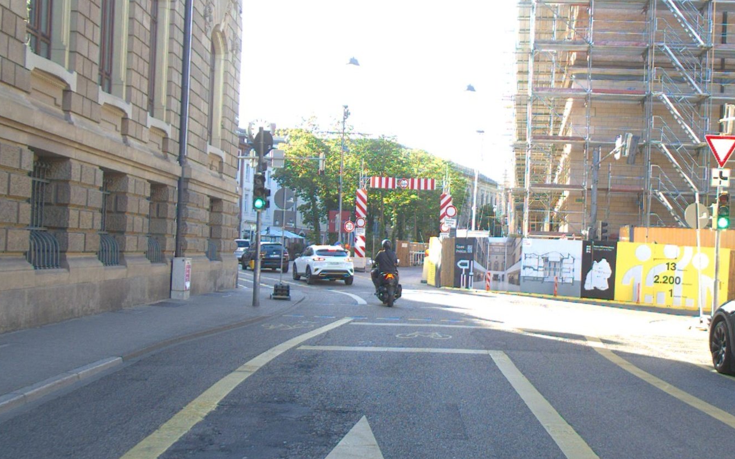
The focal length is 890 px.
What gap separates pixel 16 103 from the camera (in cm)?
1350

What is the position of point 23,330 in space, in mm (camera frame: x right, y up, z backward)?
(-5169, -1461, -13844)

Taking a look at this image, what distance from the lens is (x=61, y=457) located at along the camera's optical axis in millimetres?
6640

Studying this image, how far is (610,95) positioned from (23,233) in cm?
2967

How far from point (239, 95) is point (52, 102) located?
15062 millimetres

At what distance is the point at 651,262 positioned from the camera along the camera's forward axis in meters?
29.9

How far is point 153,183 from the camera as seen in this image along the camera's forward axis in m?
21.0

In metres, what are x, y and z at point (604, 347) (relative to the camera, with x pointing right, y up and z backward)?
(4.12, -1.95, -15.20)

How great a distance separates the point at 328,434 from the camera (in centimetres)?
755

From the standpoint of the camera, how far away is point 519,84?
4736 cm

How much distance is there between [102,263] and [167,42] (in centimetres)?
702

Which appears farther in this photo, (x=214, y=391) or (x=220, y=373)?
(x=220, y=373)

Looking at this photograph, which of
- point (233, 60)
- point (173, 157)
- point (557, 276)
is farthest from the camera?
point (557, 276)

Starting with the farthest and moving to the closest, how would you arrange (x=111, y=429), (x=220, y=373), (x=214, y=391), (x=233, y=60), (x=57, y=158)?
(x=233, y=60), (x=57, y=158), (x=220, y=373), (x=214, y=391), (x=111, y=429)

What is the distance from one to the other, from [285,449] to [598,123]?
35.6 meters

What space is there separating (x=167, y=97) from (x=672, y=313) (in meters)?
16.2

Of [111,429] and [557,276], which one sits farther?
[557,276]

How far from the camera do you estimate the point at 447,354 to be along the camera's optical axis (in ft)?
43.3

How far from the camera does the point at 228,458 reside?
21.8 feet

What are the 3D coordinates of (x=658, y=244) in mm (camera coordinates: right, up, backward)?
(11340, -562, -33960)

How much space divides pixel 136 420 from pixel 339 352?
5650mm

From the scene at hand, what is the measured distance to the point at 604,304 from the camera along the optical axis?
30093 mm

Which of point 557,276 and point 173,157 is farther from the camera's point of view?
point 557,276
